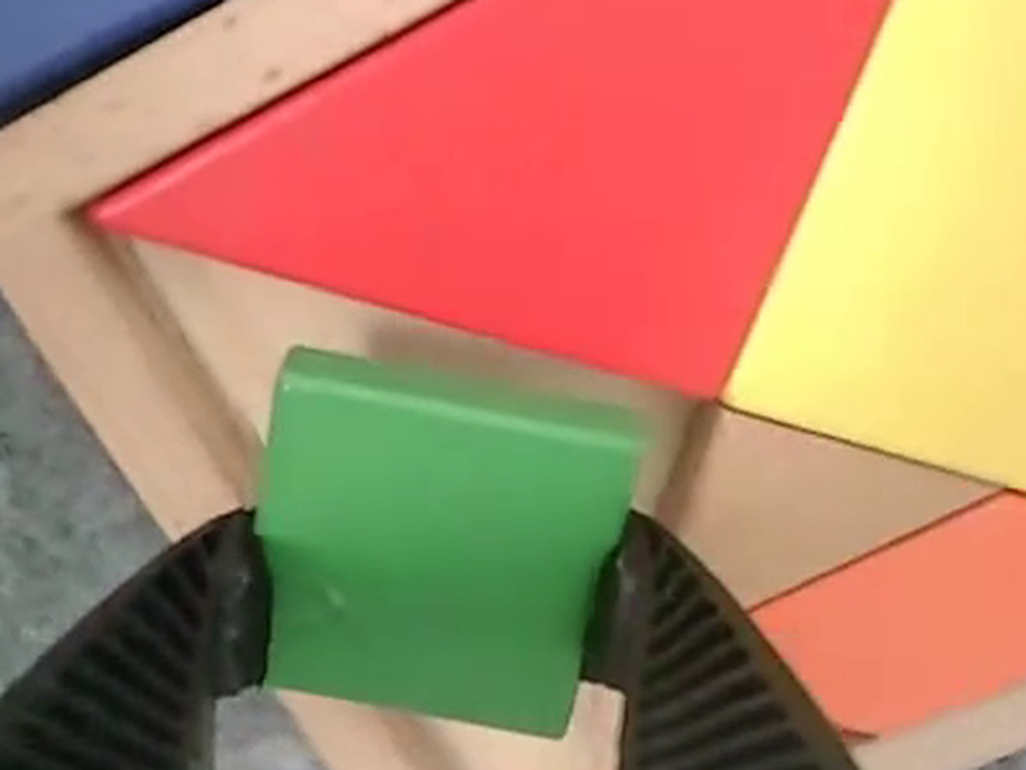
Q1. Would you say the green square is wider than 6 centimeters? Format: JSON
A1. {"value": false}

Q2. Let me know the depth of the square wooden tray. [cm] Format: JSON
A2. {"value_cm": 13.5}

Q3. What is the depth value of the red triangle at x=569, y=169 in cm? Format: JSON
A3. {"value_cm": 12.3}

